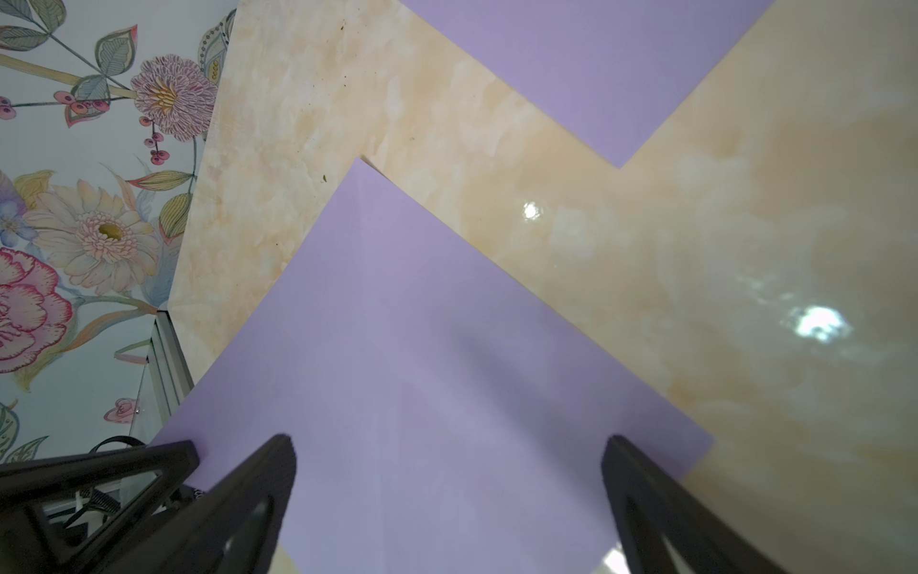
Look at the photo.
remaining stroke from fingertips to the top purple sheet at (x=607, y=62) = 7.0 cm
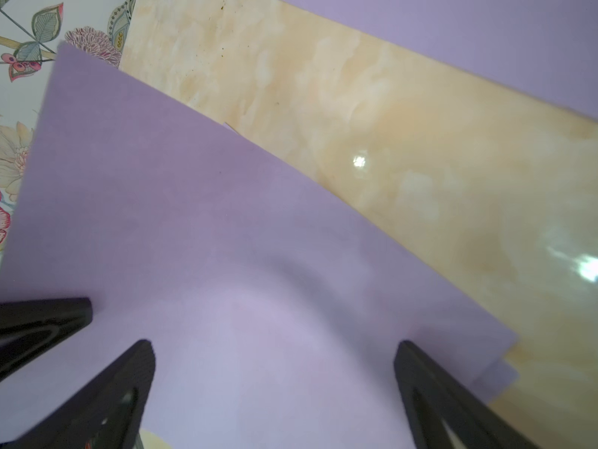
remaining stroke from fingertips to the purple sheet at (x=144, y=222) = 3.4 cm
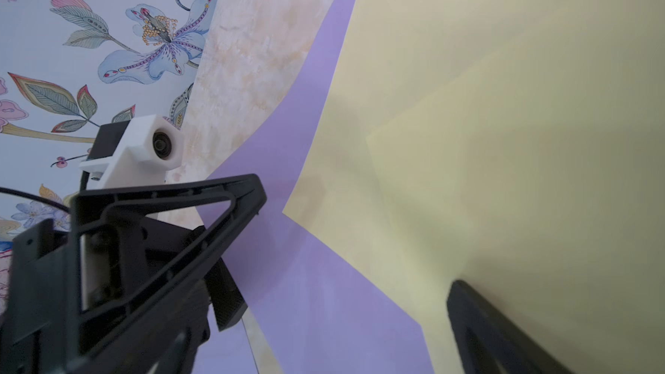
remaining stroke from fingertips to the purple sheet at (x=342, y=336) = 1.5 cm
